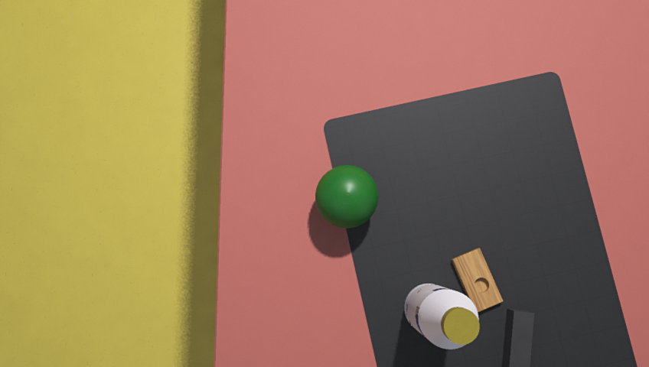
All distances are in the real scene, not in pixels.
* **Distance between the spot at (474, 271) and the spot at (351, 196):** 6.5 inches
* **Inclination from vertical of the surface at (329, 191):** 55°
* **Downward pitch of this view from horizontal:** 84°
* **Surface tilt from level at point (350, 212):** 36°
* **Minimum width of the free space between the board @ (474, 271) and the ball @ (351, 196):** 4.1 inches
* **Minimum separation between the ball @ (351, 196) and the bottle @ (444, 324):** 3.5 inches
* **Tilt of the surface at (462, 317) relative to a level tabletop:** 0°
